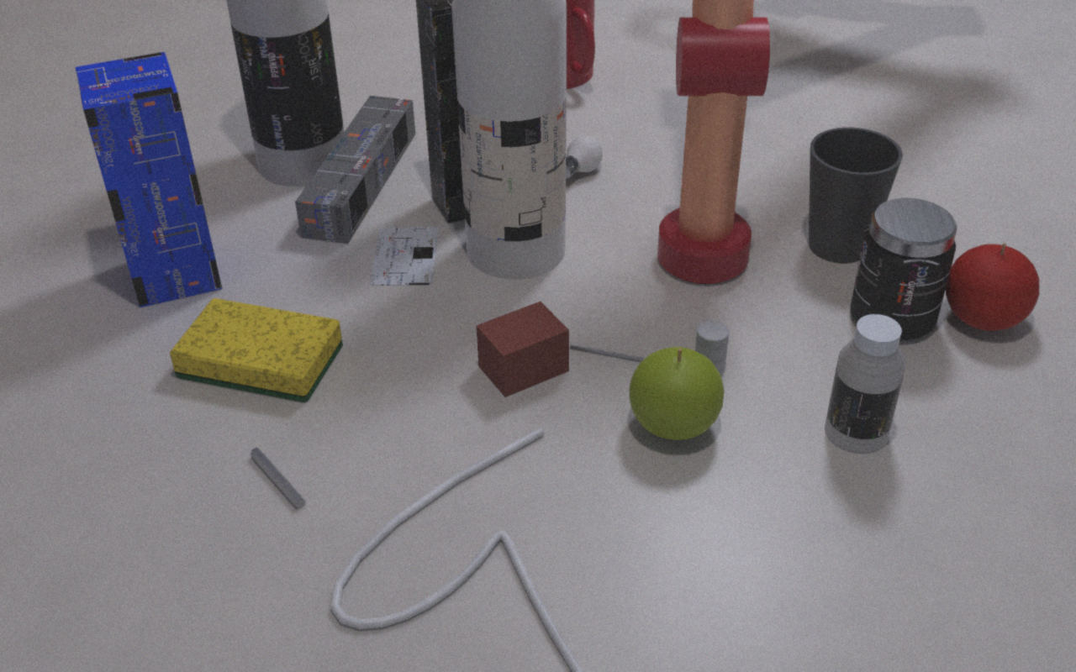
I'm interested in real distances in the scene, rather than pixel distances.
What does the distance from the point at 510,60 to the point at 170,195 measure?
0.294m

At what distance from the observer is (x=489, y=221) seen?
100.7cm

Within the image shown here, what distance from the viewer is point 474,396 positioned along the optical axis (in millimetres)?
927

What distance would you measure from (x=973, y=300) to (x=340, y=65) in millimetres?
744

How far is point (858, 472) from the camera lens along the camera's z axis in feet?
2.822

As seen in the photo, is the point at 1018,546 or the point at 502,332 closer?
the point at 1018,546

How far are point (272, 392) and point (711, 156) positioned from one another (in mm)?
393

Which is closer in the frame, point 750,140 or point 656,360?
point 656,360

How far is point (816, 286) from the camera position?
102.7cm

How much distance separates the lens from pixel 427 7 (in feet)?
3.224

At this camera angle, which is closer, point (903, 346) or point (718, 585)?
point (718, 585)

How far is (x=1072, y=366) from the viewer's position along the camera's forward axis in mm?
944

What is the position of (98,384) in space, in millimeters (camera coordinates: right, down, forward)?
(-344, 38, 943)

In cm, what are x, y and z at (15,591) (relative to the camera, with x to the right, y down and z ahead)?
(-34.1, 16.7, 78.7)

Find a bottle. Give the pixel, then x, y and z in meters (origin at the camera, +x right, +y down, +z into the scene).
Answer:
(866, 386), at (0.227, 0.035, 0.833)

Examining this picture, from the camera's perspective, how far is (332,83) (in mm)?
1121

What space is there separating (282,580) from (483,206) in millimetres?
362

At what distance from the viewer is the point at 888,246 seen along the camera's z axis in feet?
3.016
